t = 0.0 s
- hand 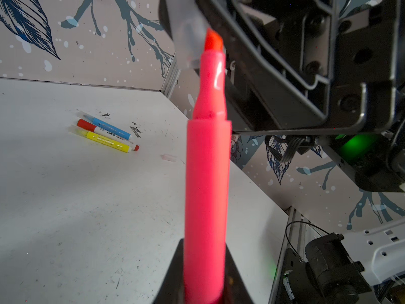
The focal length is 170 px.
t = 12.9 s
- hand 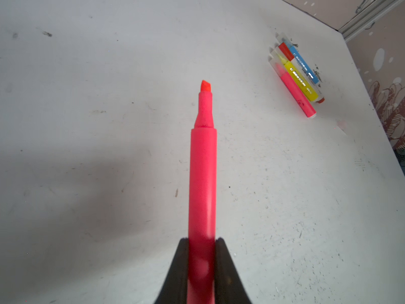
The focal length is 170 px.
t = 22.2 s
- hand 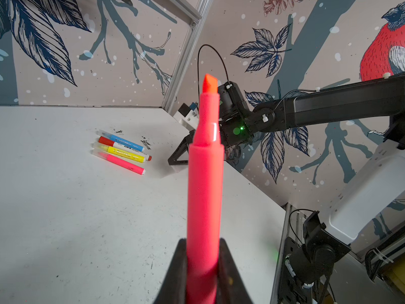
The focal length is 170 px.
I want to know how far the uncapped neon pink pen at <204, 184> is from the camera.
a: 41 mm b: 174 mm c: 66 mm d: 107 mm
c
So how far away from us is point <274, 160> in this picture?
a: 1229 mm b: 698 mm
b
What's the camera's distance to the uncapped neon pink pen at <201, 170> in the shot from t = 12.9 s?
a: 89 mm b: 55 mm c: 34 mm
a
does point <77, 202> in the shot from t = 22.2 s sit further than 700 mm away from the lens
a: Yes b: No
b
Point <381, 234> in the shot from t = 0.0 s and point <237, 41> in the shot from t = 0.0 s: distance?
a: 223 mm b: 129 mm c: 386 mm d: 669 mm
c
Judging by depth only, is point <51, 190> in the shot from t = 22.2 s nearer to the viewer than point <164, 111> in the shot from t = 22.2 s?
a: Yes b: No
a
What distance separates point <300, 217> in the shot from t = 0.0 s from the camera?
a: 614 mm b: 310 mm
a
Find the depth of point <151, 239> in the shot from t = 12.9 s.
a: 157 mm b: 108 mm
a
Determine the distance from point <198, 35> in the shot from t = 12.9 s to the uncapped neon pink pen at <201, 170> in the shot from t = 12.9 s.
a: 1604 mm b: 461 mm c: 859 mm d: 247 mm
d
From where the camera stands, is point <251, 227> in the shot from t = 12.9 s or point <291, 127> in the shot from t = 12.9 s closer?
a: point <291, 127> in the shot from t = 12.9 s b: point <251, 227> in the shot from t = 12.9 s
b
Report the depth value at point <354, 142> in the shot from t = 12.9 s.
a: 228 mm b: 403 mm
b
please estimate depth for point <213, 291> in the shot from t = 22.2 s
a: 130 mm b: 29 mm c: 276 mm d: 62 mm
d
